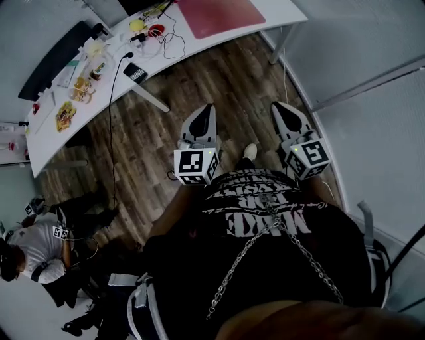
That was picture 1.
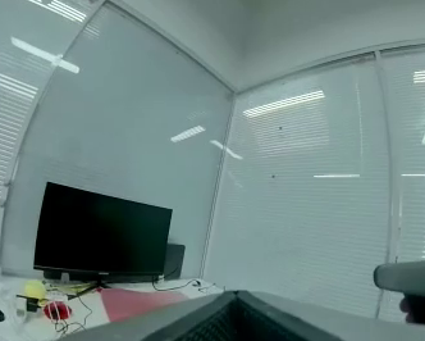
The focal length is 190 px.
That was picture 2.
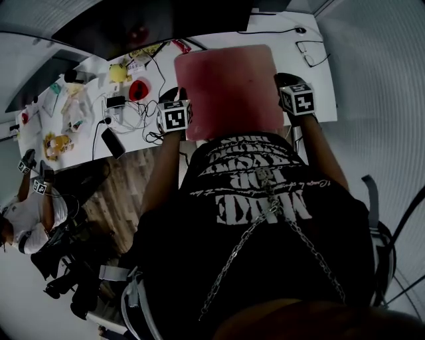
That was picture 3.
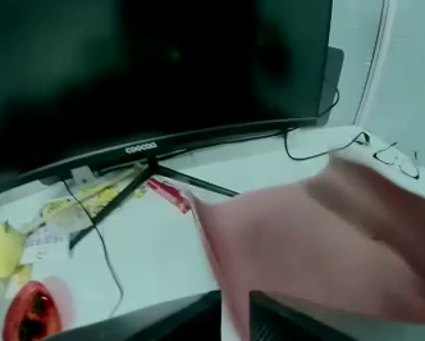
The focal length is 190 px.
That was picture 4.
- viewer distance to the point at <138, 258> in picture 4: 254 millimeters
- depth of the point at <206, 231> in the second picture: 1377 millimeters
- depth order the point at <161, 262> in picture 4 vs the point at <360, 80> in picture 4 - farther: The point at <360, 80> in picture 4
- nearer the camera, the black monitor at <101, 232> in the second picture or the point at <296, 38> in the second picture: The black monitor at <101, 232> in the second picture
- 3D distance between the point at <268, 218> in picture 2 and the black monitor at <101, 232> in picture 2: 912 millimeters
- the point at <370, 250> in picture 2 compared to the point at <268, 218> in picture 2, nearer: The point at <370, 250> in picture 2
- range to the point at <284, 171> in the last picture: 415 millimeters
